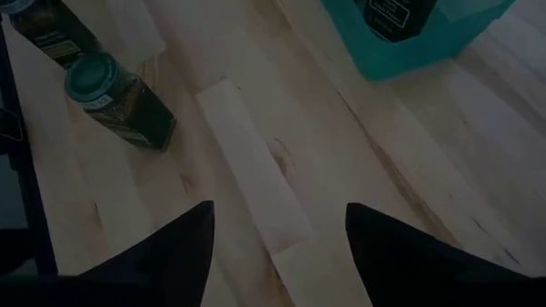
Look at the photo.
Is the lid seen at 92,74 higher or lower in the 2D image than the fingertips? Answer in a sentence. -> The lid seen at 92,74 is higher in the 2D image.
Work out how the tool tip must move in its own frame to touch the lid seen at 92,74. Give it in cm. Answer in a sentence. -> You'd move 13.8 centimetres to the left, 3.9 centimetres up and 14.0 centimetres forward.
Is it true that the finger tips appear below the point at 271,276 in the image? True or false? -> False.
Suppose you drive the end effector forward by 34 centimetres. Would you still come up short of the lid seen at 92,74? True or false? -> false
